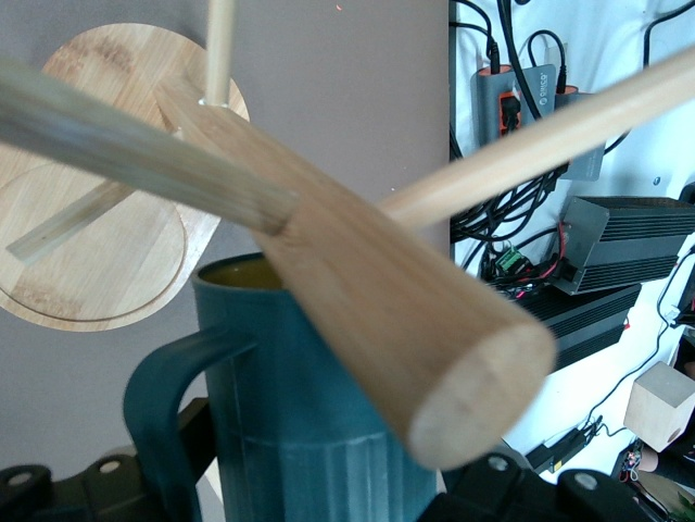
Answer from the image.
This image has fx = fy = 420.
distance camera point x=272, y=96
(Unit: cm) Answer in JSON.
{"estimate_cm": 30.3}

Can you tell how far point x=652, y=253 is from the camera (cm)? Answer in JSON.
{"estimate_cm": 59.8}

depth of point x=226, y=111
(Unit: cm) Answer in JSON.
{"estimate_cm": 15.2}

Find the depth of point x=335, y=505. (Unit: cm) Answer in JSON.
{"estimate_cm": 10.8}

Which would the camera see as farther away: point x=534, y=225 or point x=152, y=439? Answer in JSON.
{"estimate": "point x=534, y=225"}

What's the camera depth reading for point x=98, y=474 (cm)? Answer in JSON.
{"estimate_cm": 10.7}

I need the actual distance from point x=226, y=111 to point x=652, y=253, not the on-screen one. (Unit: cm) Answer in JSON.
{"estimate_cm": 65.5}

